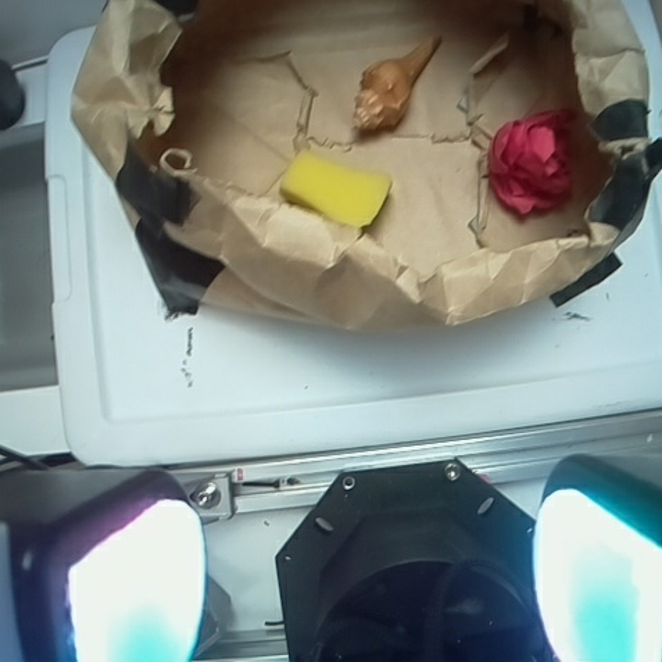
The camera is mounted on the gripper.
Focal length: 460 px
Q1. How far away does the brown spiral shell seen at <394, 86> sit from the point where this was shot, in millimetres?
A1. 268 mm.

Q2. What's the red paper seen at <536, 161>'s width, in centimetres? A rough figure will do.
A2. 5 cm.

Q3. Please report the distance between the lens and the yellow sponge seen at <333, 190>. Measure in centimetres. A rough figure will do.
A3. 26 cm.

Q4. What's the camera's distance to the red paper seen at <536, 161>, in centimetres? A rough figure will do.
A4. 24 cm.

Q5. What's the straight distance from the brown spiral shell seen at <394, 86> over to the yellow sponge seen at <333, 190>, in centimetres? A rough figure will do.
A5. 8 cm.

